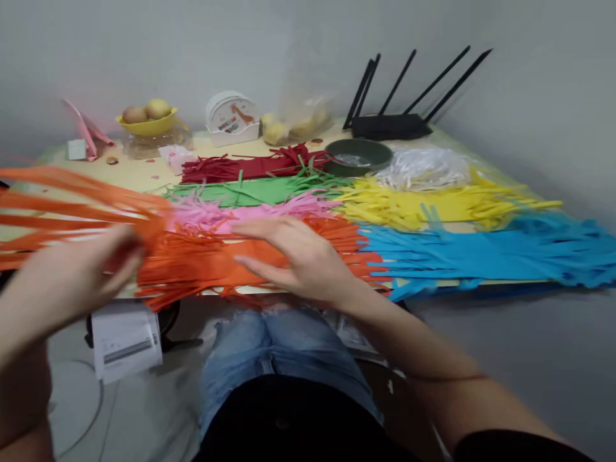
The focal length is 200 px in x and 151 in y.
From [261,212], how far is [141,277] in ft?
1.079

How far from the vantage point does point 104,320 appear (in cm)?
46.2

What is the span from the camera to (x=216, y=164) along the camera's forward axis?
22.39 inches

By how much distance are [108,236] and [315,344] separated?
51.5 centimetres

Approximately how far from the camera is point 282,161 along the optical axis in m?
0.633

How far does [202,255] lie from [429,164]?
555 millimetres

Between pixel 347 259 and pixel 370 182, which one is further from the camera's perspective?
pixel 370 182

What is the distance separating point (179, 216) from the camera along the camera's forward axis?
0.400m

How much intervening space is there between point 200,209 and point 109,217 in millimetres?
272

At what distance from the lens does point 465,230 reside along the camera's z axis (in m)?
0.597

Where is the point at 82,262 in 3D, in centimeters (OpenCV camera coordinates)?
(-15.3, 3.0, 9.8)

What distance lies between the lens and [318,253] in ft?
0.627

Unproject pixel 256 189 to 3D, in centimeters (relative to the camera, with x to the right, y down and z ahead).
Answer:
(-13.3, -15.0, 54.4)

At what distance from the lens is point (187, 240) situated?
0.383m

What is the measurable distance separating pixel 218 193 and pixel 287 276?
40.3cm

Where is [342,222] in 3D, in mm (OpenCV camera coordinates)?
(67, -27, 514)

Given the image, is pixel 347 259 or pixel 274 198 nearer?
pixel 347 259

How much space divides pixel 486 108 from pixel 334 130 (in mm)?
482

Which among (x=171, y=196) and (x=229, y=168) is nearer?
(x=171, y=196)

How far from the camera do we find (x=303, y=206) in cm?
49.0

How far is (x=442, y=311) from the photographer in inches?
43.30
